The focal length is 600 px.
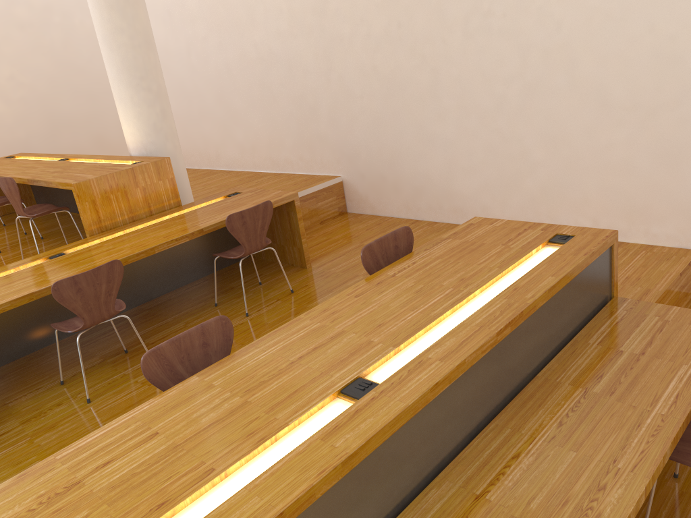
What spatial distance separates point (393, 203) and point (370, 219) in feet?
0.91

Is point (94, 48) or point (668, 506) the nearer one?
point (668, 506)

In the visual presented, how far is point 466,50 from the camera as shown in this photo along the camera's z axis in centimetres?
451

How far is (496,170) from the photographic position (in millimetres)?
4693

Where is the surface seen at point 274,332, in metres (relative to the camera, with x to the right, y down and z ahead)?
(-0.27, 0.28, 2.29)

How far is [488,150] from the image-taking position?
4680 millimetres

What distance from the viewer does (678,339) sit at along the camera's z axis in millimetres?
2395

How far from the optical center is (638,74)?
377cm

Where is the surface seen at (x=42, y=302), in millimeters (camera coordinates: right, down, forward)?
(-2002, 287, 3950)

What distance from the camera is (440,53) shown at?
4669 mm

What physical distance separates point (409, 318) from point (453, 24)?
3076 millimetres

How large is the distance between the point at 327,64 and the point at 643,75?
2764 mm

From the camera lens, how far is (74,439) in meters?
2.91

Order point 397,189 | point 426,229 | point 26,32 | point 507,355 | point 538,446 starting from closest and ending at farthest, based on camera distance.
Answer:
1. point 538,446
2. point 507,355
3. point 426,229
4. point 397,189
5. point 26,32

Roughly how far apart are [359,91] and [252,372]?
3.86 metres

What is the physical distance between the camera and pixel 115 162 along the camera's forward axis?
192 inches

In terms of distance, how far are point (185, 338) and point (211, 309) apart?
6.58 ft

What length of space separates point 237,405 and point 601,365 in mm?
1399

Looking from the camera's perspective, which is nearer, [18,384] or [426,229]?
[18,384]

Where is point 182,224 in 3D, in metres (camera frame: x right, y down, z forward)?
(-1.11, -0.24, 4.09)

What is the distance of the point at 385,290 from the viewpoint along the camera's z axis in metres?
2.51

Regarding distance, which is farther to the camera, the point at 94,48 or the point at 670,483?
the point at 94,48

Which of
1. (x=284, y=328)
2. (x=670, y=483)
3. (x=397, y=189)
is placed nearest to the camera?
(x=284, y=328)
